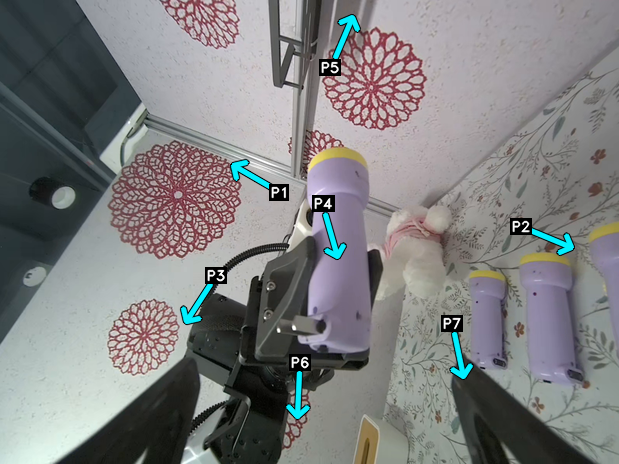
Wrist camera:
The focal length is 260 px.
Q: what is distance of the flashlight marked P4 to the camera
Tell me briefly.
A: 14.6 cm or so.
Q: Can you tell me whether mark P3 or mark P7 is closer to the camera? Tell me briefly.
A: Should be mark P7.
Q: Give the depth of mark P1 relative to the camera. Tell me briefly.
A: Somewhere near 88.5 cm.
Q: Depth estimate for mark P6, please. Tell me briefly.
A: The depth is 67.6 cm.
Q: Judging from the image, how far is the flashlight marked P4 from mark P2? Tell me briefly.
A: About 31.6 cm.
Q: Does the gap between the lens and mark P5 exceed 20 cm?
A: yes
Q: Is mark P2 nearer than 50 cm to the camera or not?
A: yes
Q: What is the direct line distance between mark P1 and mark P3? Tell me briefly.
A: Best guess: 46.6 cm.
